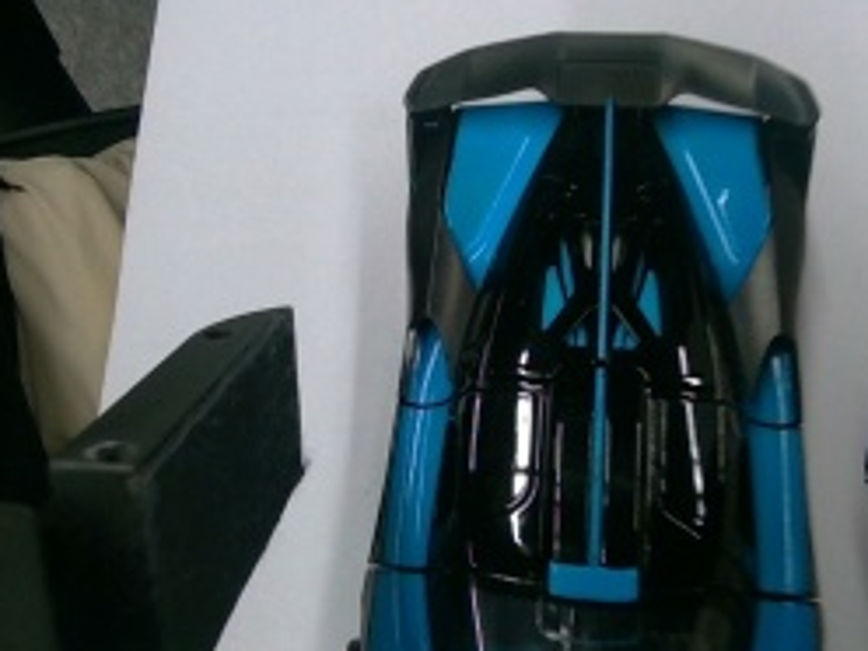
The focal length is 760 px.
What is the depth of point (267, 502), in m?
0.086
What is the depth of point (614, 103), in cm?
12.8
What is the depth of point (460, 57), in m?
0.130
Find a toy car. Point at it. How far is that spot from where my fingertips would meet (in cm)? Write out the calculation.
Where the fingertips would meet: at (570, 338), depth ≈ 11.2 cm
Toy car: at (589, 582), depth ≈ 9.6 cm
Forward = object depth - fingertip depth = 9.6 - 11.2 = -1.6 cm
Right of the fingertips ≈ 0.1 cm
Down from the fingertips ≈ 3.0 cm
Total distance = sqrt(forward^2 + right^2 + down^2) = sqrt((-1.6)^2 + 0.1^2 + 3.0^2) = 3.4 cm
